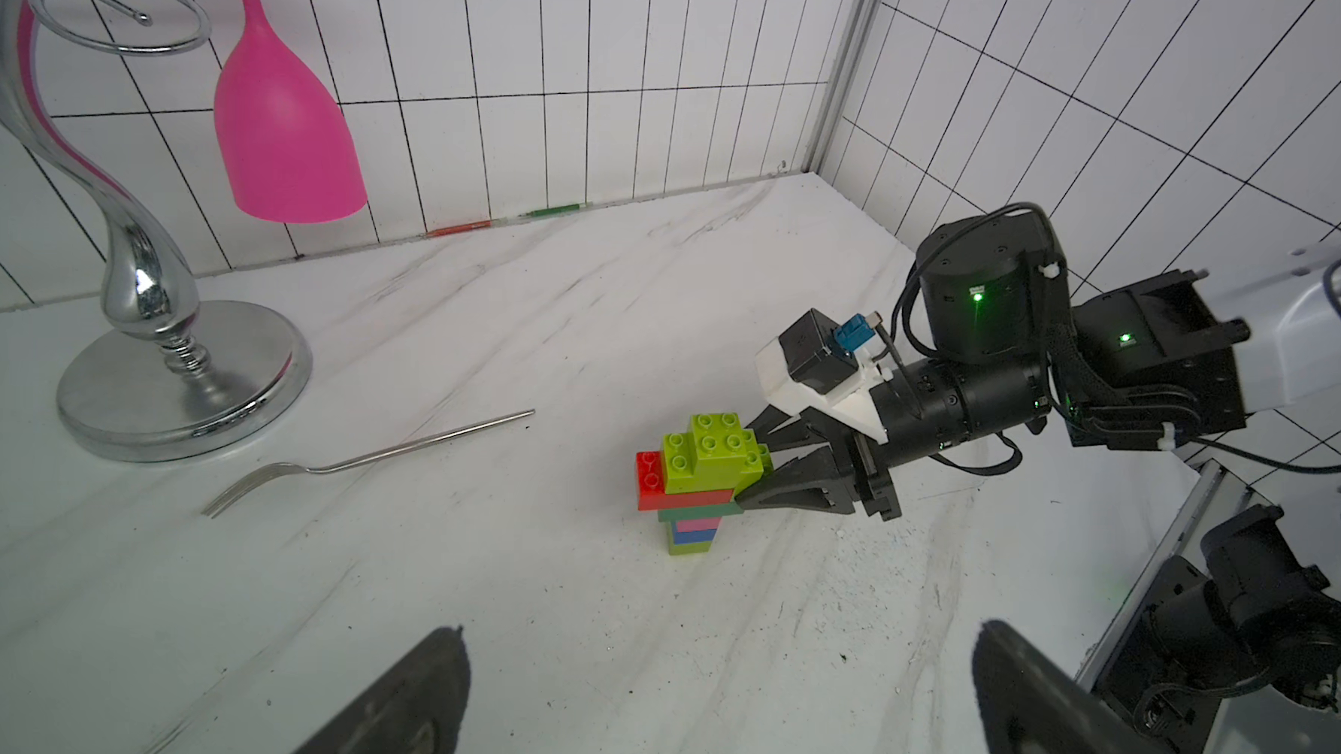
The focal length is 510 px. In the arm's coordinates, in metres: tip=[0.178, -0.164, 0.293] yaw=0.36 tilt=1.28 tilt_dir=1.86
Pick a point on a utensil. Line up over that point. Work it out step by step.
Utensil: pixel (269, 472)
Going straight down, the gripper lands: below the image
Error right in the image ≈ -0.264 m
Error up in the image ≈ 0.178 m
Image right, in the arm's axes = (cos(yaw), sin(yaw)) = (cos(0.36), sin(0.36)) = (0.936, 0.352)
Image up, in the arm's axes = (-sin(yaw), cos(yaw)) = (-0.352, 0.936)
Move = error right * image right + error up * image up = -0.264 * (0.936, 0.352) + 0.178 * (-0.352, 0.936) = (-0.310, 0.074) m
Goal = tip + move = (0.178, -0.164) + (-0.310, 0.074) = (-0.132, -0.090) m
Distance to move = sqrt((-0.310)^2 + 0.074^2) = 0.319 m
Lined up before the move (within 0.02 m)? 0.319 >= 0.02, so no
